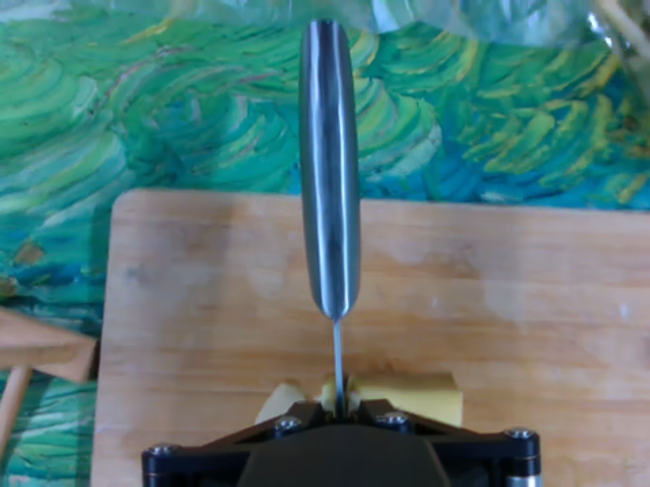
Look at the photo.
Seen from the camera, pixel (148, 409) lies at a depth of 27.9 cm.
Pixel (619, 394) and pixel (359, 81) differ in depth, and the closer of them is pixel (619, 394).
The camera sees pixel (81, 125) at a depth of 31.6 cm.
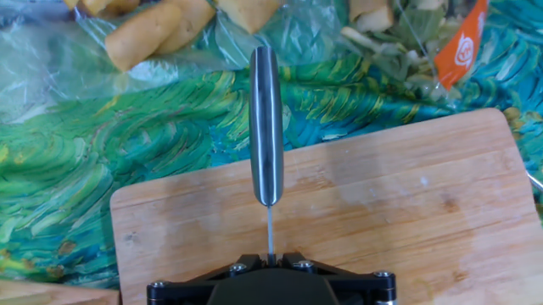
Seen from the camera, pixel (7, 97) lies at a depth of 33.1 cm.
The camera sees pixel (476, 185) at a depth of 30.6 cm.
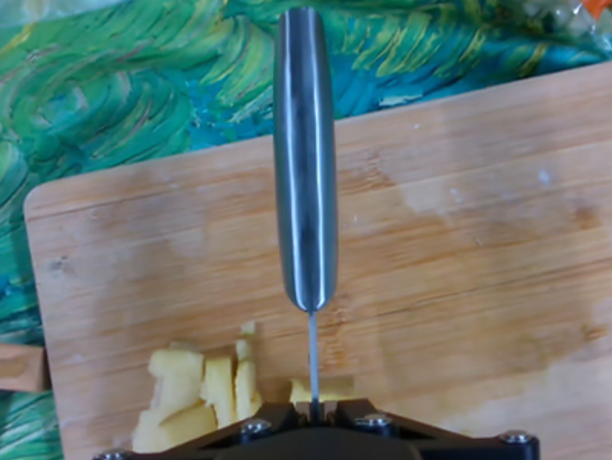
Seen from the camera, pixel (86, 271) lies at a depth of 33.2 cm.
The camera sees pixel (544, 326) at a depth of 31.2 cm.
